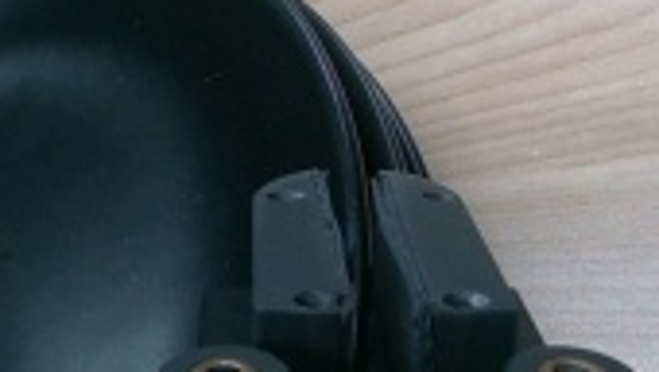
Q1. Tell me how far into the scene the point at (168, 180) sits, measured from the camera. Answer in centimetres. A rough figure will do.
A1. 17 cm

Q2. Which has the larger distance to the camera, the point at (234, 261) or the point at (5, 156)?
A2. the point at (5, 156)

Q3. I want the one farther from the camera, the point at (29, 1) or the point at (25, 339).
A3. the point at (29, 1)

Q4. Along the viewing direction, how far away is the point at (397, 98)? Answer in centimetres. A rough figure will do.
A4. 19 cm

